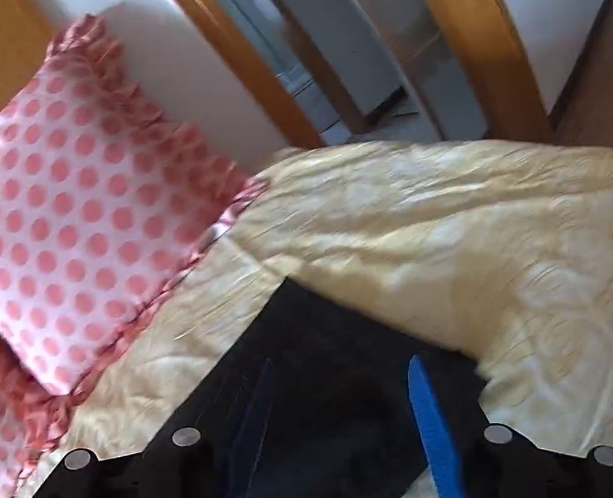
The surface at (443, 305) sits 7.8 in from the camera.
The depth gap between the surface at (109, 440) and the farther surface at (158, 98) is 10.5 in.
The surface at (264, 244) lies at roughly 14.8 in from the camera.
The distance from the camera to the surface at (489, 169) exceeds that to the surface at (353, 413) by 2.7 in.
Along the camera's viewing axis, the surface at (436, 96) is 53.2 in out.
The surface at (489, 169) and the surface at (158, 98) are 21.5 in apart.
